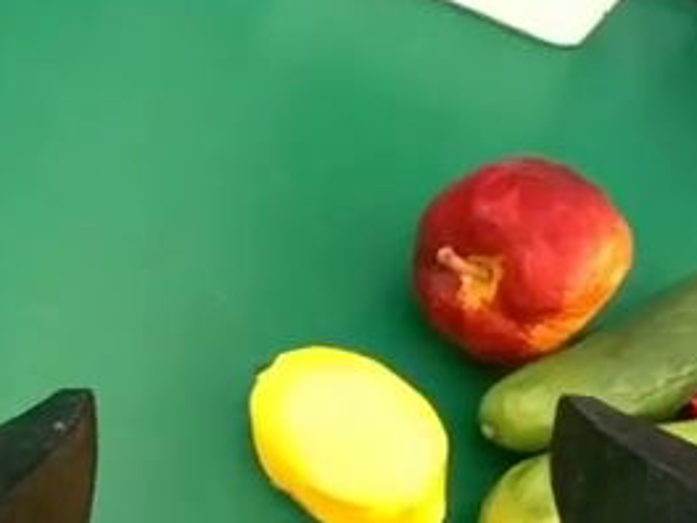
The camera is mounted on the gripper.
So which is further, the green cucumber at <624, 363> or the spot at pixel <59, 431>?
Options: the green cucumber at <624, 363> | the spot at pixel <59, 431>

the green cucumber at <624, 363>

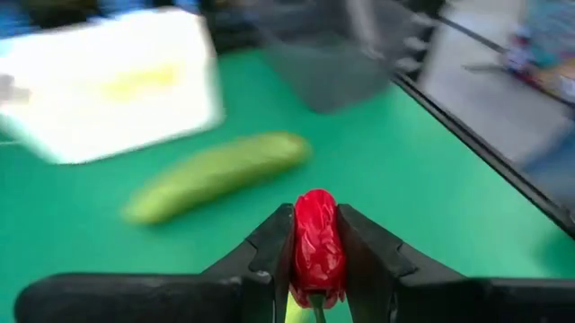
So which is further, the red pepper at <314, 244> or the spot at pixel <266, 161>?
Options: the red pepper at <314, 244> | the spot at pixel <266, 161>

the spot at pixel <266, 161>

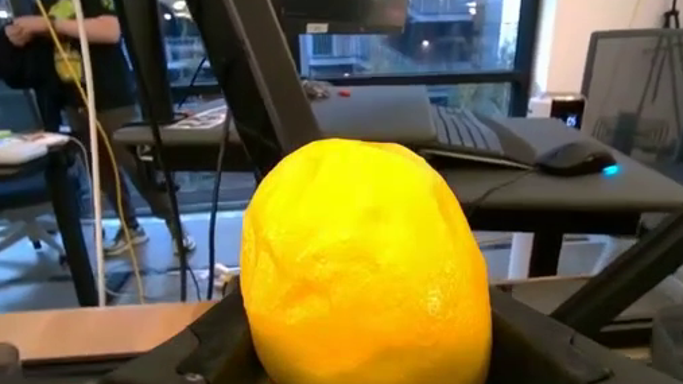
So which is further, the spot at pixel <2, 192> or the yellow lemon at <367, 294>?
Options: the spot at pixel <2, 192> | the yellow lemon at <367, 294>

the spot at pixel <2, 192>

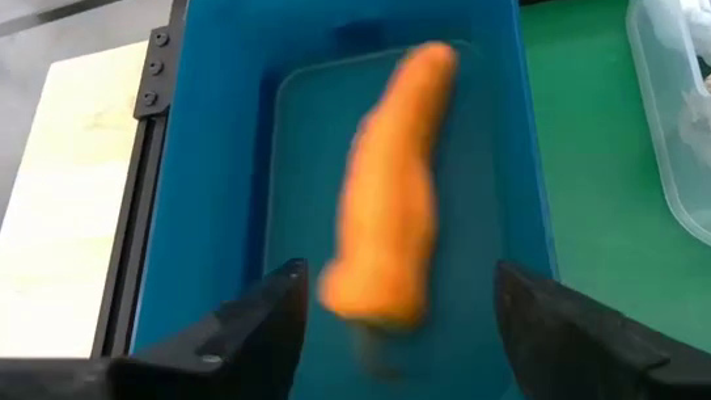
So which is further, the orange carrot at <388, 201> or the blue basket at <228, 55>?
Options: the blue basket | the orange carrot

the blue basket

